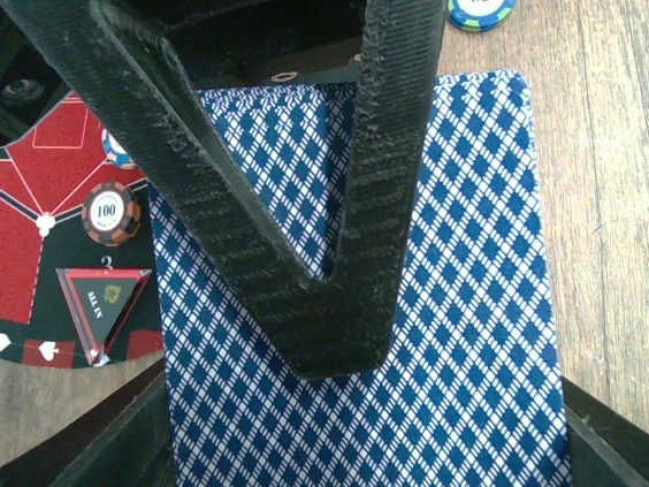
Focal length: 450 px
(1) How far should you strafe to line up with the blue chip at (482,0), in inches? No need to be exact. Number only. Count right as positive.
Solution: 3
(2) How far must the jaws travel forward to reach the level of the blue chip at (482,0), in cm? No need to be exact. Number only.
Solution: 22
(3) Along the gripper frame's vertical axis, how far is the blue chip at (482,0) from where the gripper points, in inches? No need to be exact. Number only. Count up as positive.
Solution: 3
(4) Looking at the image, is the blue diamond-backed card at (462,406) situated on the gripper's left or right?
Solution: right
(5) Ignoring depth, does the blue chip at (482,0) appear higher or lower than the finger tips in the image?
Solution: higher
